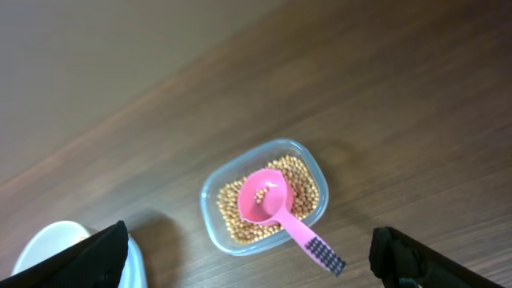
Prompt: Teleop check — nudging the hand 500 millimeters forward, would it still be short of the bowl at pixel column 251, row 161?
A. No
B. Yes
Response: A

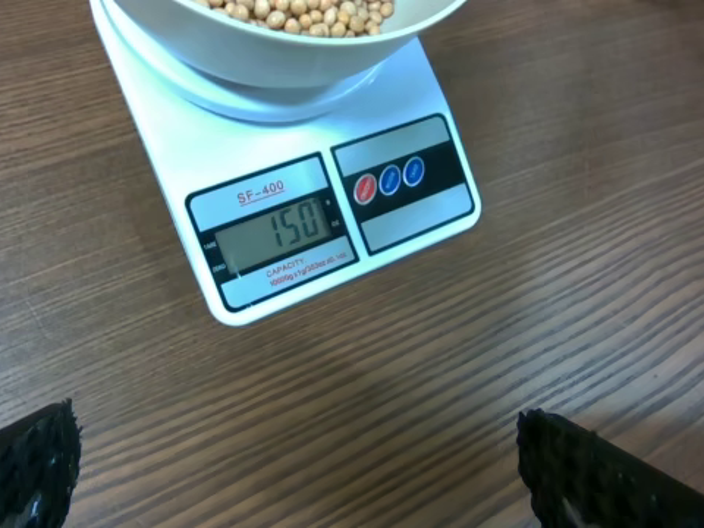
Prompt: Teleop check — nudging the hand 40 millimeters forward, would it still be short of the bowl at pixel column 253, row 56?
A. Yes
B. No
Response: A

